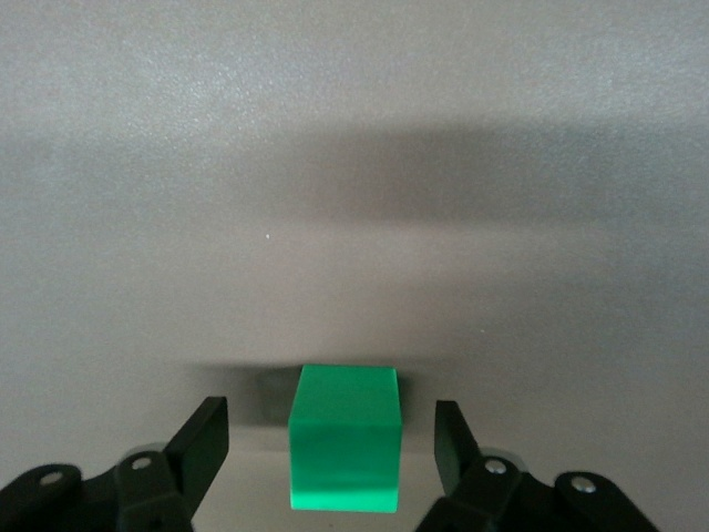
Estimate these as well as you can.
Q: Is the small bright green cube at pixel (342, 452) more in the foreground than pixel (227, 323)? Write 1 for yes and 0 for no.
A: 1
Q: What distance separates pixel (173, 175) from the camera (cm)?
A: 14.0
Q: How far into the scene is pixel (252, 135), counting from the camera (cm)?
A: 13.6
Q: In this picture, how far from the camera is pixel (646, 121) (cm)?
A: 13.0
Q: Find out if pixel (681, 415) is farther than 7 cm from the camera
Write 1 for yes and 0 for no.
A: 1
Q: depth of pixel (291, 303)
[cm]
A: 15.1
